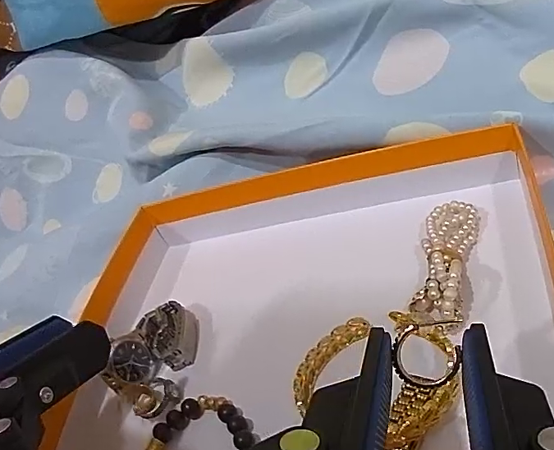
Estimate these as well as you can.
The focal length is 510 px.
Prompt: How far from the camera would you say the open orange box @ (343, 167) is? No need to be exact.
Response: 24 centimeters

Prompt: Quick one: the gold watch @ (421, 407) or the surface at (497, 97), which is farther out from the camera?
Response: The surface at (497, 97)

Prompt: camera to the silver watch @ (172, 325) distance pls
No need to be exact.
Response: 23 centimeters

Prompt: Tell which is farther away: the surface at (380, 108) or the surface at (145, 130).
Response: The surface at (145, 130)

Prompt: camera to the surface at (298, 52) distance pls
No need to be exact.
Response: 33 centimeters

